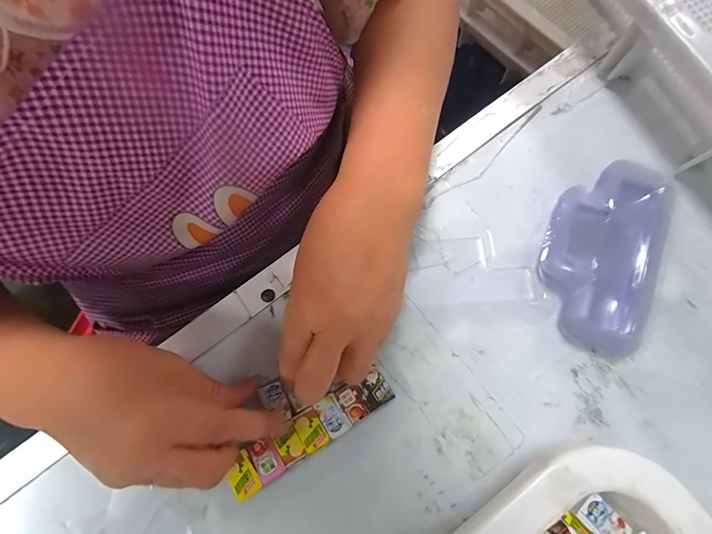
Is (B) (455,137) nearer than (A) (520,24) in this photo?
Yes

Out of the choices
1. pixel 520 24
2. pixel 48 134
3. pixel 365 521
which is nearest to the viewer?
pixel 48 134

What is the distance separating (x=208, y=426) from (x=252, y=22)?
8.20 inches

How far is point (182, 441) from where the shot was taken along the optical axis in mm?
193

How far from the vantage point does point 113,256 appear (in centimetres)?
21.0

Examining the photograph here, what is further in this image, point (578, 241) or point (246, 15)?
point (578, 241)

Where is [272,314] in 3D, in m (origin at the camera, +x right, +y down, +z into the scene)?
(-0.062, 0.035, 0.265)

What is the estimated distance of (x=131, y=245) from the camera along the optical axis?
0.211 m

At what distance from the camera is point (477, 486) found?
235 mm

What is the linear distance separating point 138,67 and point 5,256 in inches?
4.48

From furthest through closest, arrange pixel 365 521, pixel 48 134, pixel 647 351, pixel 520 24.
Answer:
pixel 520 24, pixel 647 351, pixel 365 521, pixel 48 134

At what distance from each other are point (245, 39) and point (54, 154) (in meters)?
0.100

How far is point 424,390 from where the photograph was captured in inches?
9.85

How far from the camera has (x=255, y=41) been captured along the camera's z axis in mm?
172

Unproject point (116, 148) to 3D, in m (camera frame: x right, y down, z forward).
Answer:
(-0.113, -0.056, 0.170)

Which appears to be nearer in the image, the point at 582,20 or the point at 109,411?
the point at 109,411

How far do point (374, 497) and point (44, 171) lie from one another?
25.6 cm

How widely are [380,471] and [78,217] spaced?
230 mm

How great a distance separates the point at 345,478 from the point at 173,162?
0.217 meters

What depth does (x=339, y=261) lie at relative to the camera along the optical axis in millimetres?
197

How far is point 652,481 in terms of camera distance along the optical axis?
0.560 ft

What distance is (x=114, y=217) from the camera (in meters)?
0.193

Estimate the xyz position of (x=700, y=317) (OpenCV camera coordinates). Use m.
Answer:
(0.248, 0.036, 0.259)
